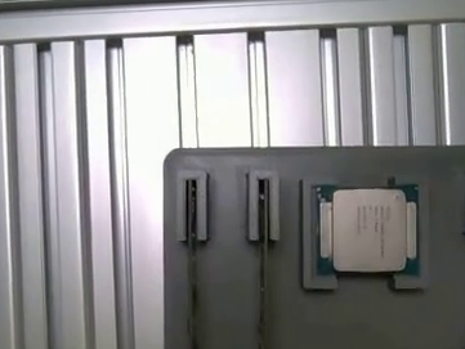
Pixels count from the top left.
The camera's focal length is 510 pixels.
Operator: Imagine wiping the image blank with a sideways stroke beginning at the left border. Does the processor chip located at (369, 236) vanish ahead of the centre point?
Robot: No
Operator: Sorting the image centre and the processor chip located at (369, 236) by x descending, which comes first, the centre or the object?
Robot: The object
